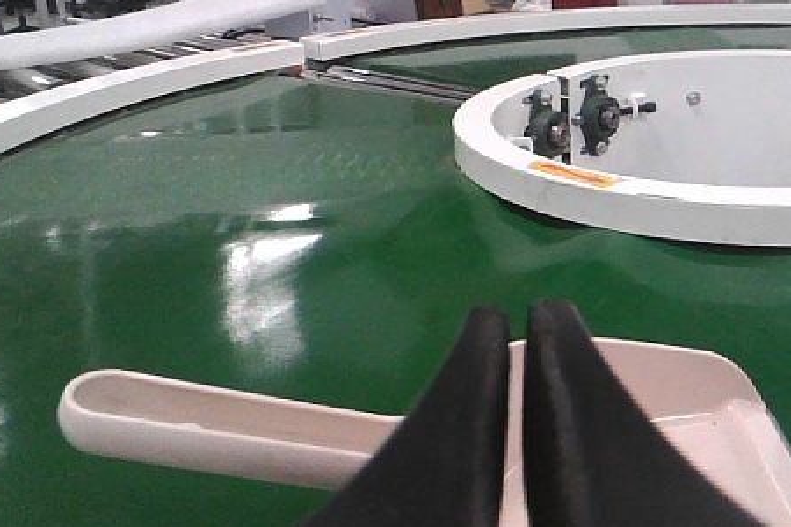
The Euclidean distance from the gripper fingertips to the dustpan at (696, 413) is 13 in.
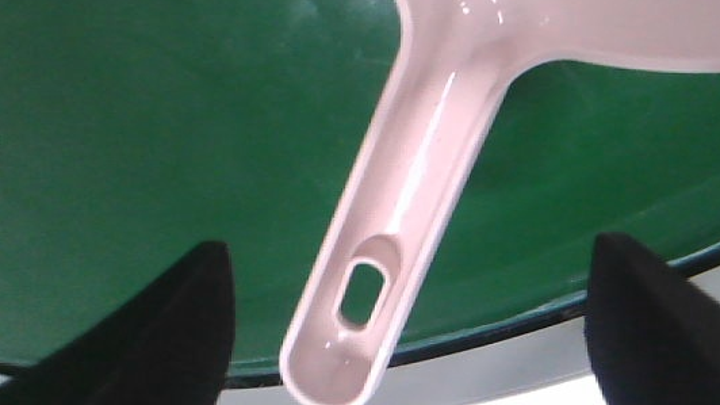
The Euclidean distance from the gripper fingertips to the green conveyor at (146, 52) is 8 in.
